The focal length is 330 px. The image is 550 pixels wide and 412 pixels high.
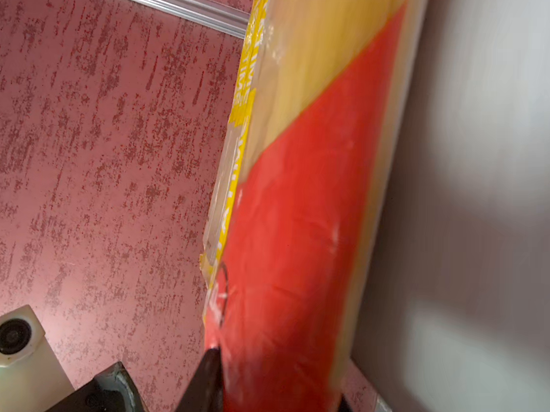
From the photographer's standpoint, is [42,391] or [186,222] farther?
[186,222]

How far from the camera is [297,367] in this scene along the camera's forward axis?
0.221 ft

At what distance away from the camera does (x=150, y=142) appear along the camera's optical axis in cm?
58.4

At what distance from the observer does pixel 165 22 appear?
58.2 centimetres

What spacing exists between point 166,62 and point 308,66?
604 millimetres

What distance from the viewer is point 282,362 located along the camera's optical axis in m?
0.068

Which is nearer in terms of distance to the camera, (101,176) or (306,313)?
(306,313)

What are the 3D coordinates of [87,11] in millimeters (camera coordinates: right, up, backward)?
(-338, 328, -550)

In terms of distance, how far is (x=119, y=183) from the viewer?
57.5 cm

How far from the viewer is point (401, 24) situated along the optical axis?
6.1 cm

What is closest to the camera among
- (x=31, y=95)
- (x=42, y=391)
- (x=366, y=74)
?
(x=366, y=74)

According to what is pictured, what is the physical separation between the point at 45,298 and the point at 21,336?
39.1 centimetres

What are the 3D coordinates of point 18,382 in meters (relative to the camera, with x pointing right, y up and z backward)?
(-0.176, -0.113, -0.226)

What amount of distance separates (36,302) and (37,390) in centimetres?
40.3

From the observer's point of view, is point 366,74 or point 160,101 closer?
point 366,74

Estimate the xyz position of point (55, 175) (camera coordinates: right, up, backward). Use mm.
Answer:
(-383, 50, -550)

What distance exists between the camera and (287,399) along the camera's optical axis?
0.221ft

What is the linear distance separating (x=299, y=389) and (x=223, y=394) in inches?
0.84

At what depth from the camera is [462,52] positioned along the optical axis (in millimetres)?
59

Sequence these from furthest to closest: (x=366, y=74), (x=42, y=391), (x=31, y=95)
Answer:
(x=31, y=95) > (x=42, y=391) > (x=366, y=74)

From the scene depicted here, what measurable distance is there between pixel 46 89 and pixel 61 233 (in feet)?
0.777

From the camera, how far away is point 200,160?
60.6 cm
